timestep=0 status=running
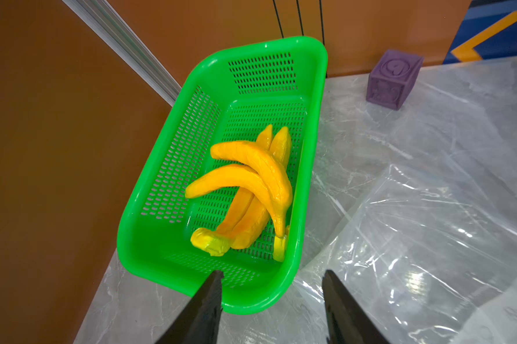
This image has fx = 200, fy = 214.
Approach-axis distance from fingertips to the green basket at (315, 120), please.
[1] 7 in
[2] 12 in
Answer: 1
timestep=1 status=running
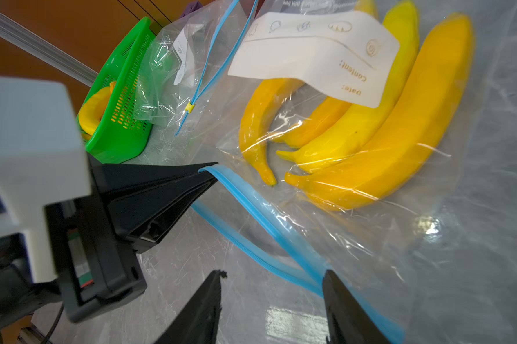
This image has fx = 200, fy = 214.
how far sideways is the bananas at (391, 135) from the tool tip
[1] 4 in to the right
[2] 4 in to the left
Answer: 1
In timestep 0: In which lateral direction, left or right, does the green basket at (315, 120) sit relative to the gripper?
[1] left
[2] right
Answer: 2
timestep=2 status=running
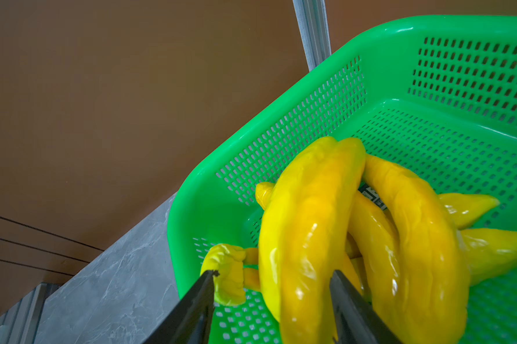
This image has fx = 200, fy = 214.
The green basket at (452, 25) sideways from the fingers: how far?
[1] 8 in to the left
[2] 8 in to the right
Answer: 2
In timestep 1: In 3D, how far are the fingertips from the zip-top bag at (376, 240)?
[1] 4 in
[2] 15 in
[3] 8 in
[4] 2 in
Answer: 1
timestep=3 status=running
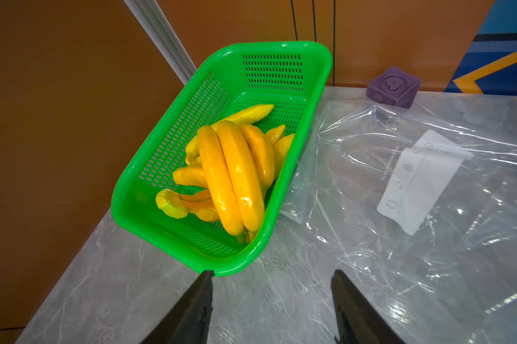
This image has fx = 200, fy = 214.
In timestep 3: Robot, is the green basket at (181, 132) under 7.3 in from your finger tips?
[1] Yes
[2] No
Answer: 2
